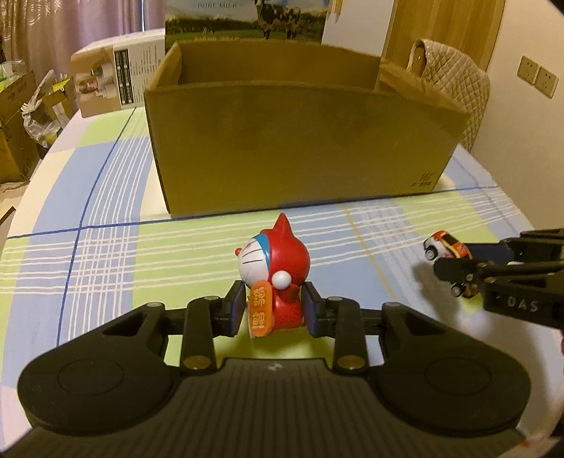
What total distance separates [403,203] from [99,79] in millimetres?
525

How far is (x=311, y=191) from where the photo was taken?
266 mm

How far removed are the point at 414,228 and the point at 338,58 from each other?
28.6 cm

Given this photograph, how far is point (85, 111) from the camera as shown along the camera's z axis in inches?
14.51

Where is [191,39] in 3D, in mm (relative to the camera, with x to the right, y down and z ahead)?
(-136, -301, 338)

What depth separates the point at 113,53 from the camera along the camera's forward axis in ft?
1.029

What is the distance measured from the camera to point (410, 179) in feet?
0.947

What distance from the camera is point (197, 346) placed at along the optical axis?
0.221 ft

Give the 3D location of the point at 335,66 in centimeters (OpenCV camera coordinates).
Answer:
(9.7, -25.2, 36.1)

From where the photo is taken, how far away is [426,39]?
52.6 centimetres

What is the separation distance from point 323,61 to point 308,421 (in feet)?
1.418

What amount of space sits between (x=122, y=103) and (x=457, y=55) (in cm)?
92.9

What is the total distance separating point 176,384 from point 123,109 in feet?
1.641

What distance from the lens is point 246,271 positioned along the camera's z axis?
5.77 inches

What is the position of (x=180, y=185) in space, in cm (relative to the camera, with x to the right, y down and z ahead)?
(-8.3, -3.4, 22.1)

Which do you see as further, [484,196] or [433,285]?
[484,196]

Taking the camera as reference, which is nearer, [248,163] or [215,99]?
[215,99]

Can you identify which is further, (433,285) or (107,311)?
(433,285)

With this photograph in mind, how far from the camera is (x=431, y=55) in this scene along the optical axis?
1.758 ft

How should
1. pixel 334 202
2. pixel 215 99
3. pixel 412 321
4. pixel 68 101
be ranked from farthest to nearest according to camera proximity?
pixel 68 101 > pixel 334 202 > pixel 215 99 > pixel 412 321

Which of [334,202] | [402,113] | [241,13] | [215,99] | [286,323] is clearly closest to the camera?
[286,323]

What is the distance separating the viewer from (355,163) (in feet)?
0.811

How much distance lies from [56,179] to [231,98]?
285 millimetres
